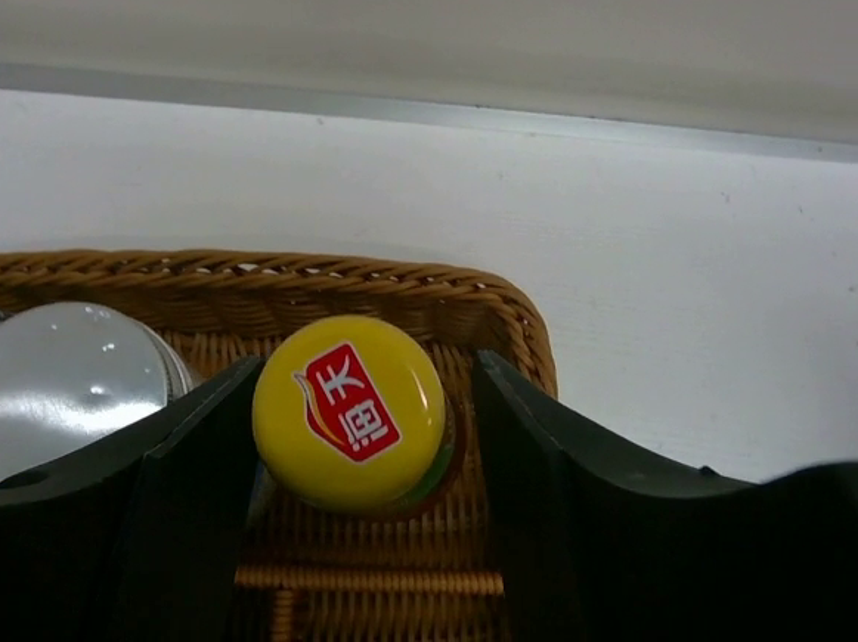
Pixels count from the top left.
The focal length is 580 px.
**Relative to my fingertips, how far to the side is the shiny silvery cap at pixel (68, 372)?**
left by 7.2 centimetres

